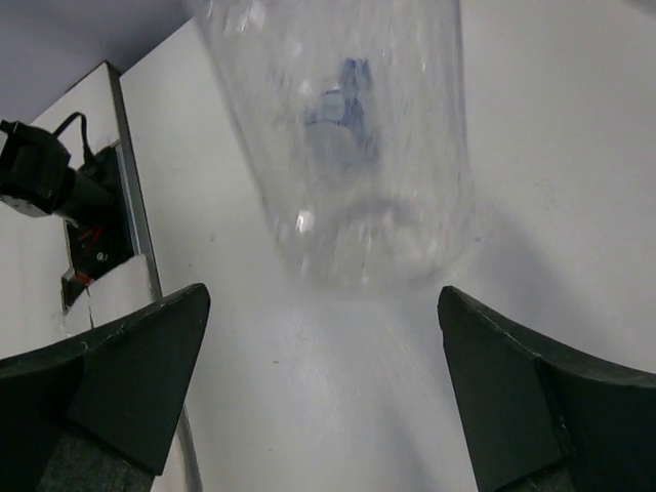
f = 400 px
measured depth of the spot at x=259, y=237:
42.6 cm
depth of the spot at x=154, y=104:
59.0 cm
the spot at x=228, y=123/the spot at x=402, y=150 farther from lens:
the spot at x=228, y=123
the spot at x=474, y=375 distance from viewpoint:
10.9 cm
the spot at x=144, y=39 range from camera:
67.0 cm
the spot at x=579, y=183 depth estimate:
31.5 cm
